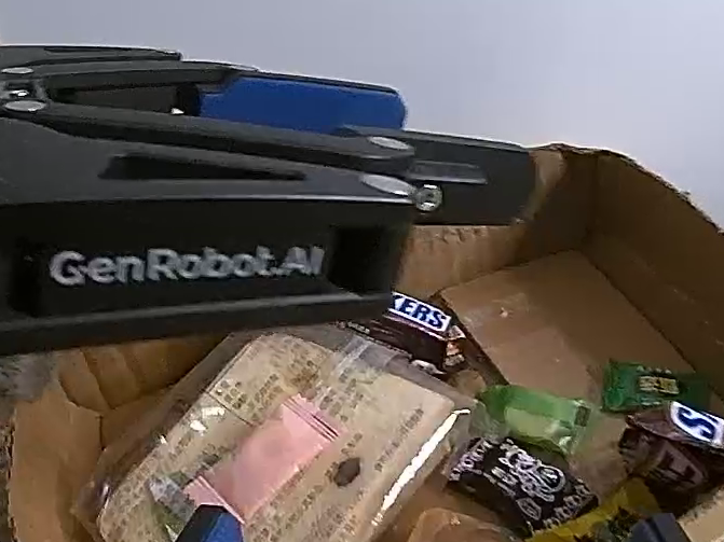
Between saying the dark packet located at x=530, y=492 is on the photo's right and saying it is on the photo's left, which is the mistake, the first or the second?
Answer: the second
Is the claim 'the dark packet located at x=530, y=492 is not on the left side of the photo' correct?
Answer: yes
